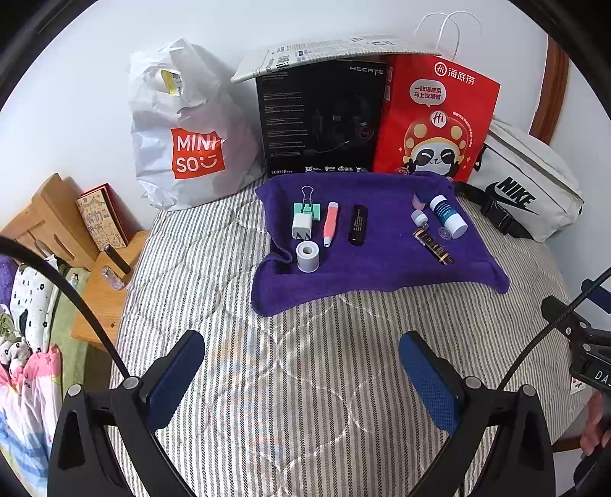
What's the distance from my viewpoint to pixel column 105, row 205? Approximately 48.6cm.
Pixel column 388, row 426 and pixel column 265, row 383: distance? It comes to 14.6cm.
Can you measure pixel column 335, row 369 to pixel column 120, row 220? About 75.7cm, straight-line.
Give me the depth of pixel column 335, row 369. About 24.2cm from the camera.
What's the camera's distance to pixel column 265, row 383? I'd say 23.4cm.
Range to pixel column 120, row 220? Its depth is about 58.3cm.
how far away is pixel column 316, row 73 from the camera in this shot 26.8cm or so.
